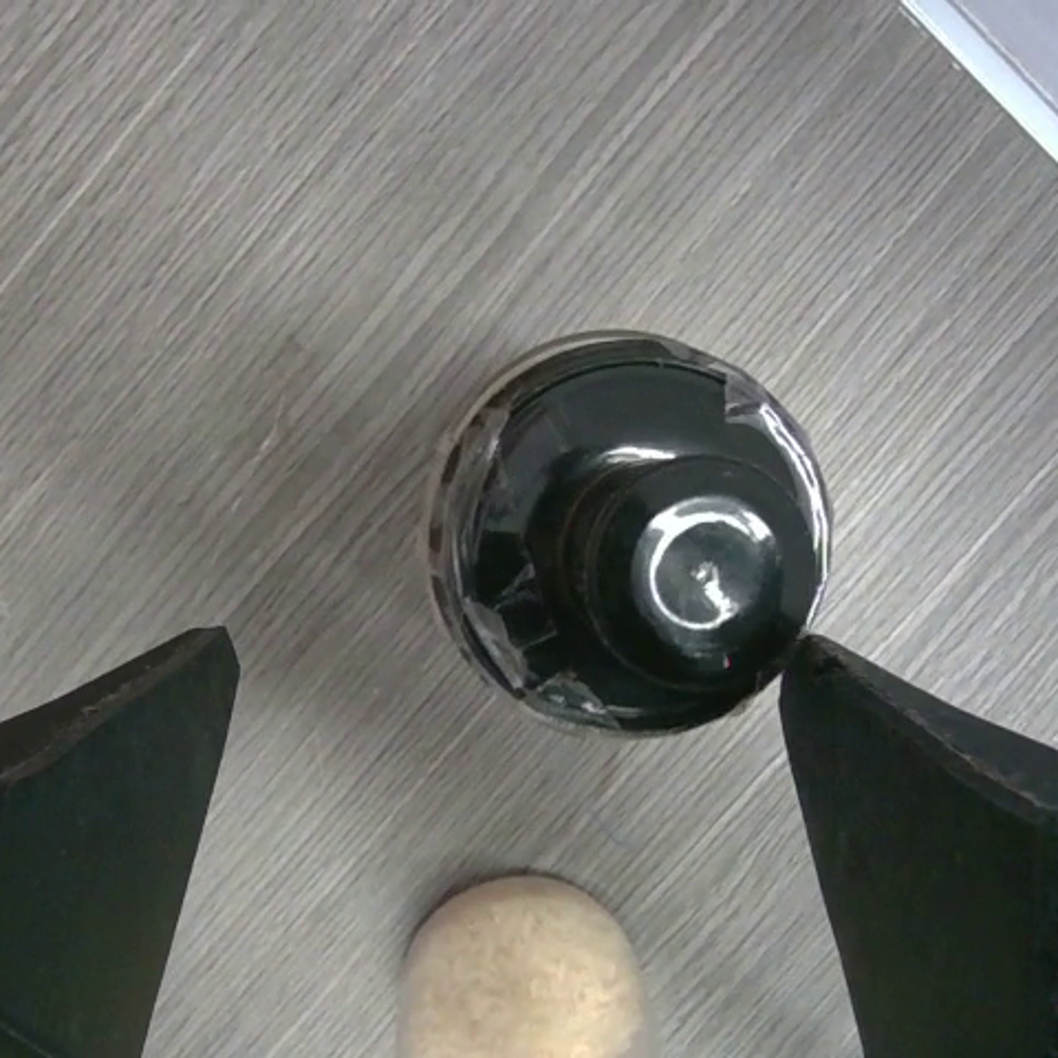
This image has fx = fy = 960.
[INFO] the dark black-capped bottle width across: 5.4 cm.
